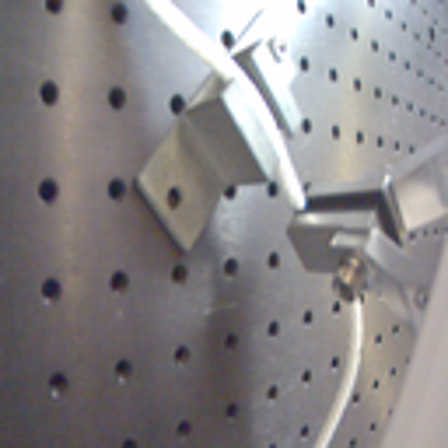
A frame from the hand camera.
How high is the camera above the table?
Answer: 0.122 m
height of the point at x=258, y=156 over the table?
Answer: 0.028 m
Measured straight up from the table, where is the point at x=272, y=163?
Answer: 0.028 m
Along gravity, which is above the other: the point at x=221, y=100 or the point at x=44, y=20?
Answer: the point at x=221, y=100
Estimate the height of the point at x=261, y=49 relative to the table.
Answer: 0.027 m
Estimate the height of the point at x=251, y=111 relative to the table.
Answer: 0.028 m
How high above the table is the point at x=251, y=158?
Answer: 0.026 m
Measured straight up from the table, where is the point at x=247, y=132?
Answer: 0.028 m
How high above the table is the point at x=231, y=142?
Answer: 0.021 m
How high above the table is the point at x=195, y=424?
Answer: 0.000 m
